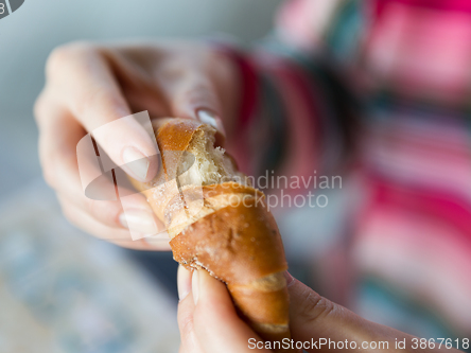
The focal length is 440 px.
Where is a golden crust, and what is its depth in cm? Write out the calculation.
Pixel: (223, 233)
Endpoints: (153, 121), (289, 337)
Apparent span = √((289 − 153)² + (337 − 121)²) = 255 px
True span ≈ 12.0 cm
Distance = focal length × true span / apparent span = 440 × 12.0 / 255 = 20.7 cm
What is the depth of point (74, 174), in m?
0.28
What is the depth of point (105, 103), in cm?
26.0
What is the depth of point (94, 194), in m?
0.27
